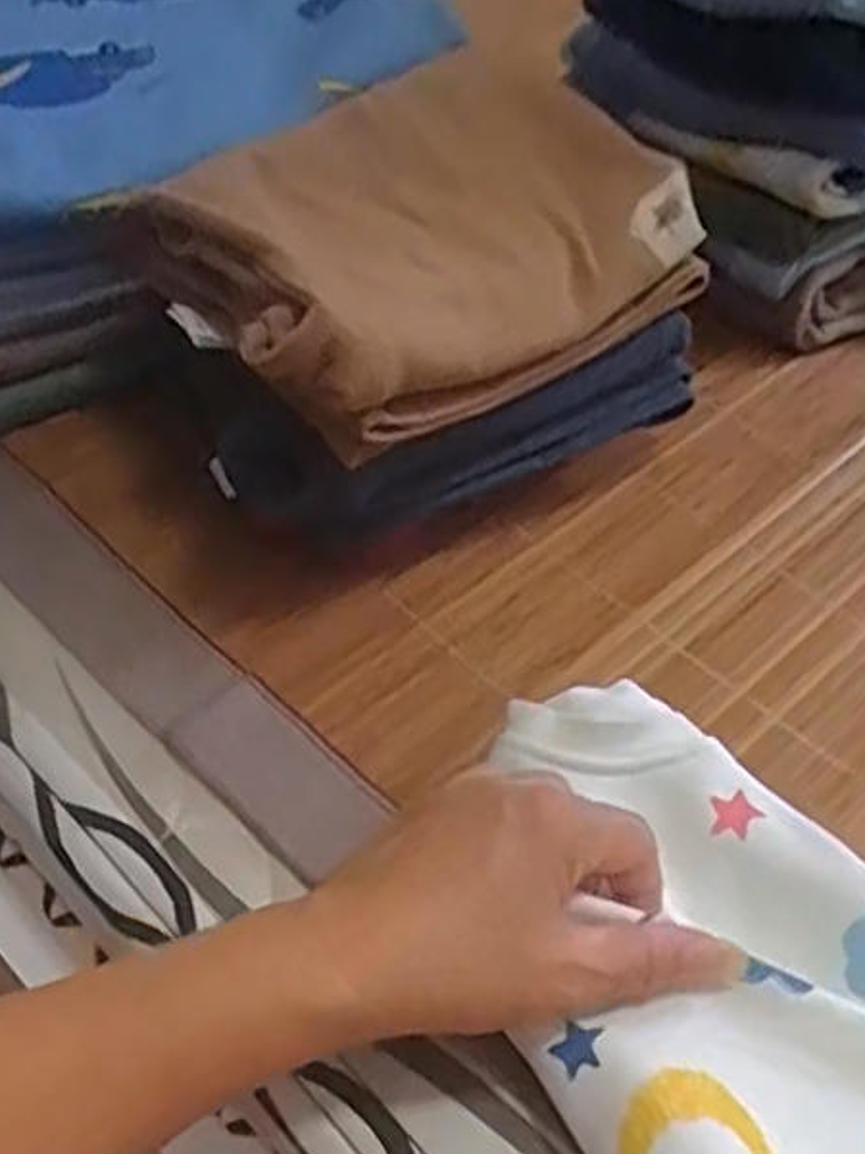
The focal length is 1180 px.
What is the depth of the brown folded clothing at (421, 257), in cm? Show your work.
Edge pixels: (233, 351), (673, 159)
Physical span ≈ 19.9 cm
Apparent span = √((673 - 233)² + (351 - 159)²) = 480 px
Distance = focal length × physical span / apparent span = 1180 × 19.9 / 480 = 48.9 cm
